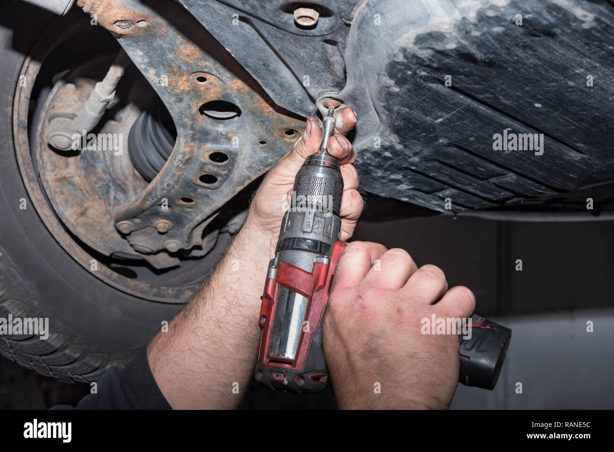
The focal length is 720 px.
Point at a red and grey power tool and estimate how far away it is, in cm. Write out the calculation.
Location: (313, 286)
Edge pixels: (281, 225), (480, 387)
Size in the image = sqrt((480 - 281)**2 + (387 - 225)**2) = 257 px
Physical size ~ 17.0 cm
Distance = focal length * physical size / size in the image = 720 * 17.0 / 257 = 47.6 cm
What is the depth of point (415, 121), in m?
0.49
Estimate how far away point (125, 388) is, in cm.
57.1
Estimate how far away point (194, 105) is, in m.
0.55
